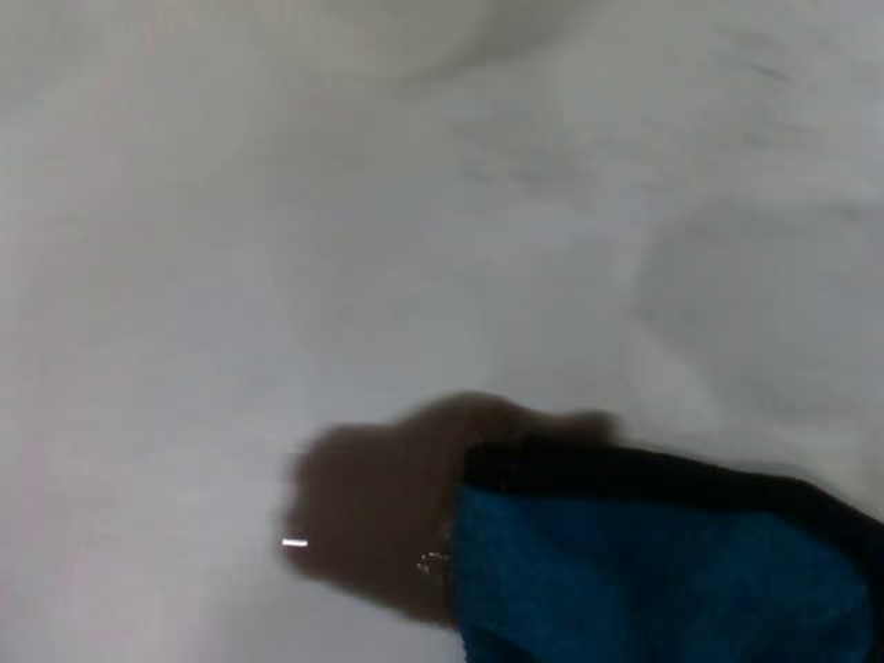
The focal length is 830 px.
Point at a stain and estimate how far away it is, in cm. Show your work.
Location: (765, 296)
Edge pixels: (758, 206), (758, 419)
Size in the image = 419 − 206 = 213 px
Actual size ≈ 5.4 cm
Distance = focal length × actual size ÷ size in the image = 830 × 5.4 ÷ 213 = 21.0 cm
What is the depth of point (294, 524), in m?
0.210
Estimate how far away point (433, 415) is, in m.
0.211
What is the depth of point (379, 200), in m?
0.216
